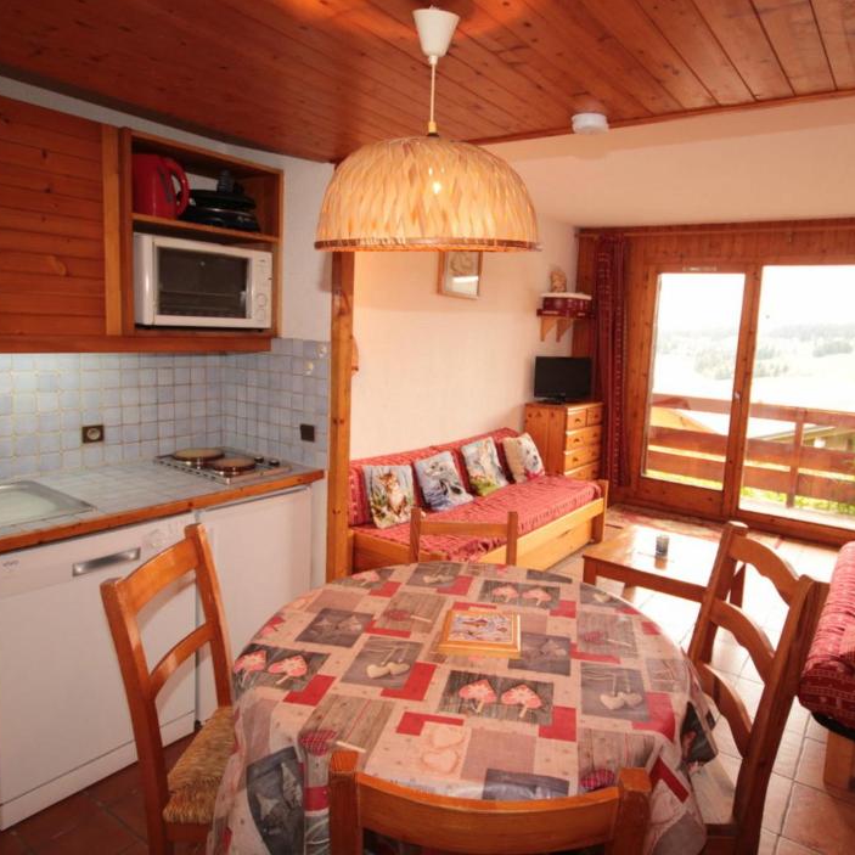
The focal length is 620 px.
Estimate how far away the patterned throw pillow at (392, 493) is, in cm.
339.5
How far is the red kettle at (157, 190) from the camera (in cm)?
229.1
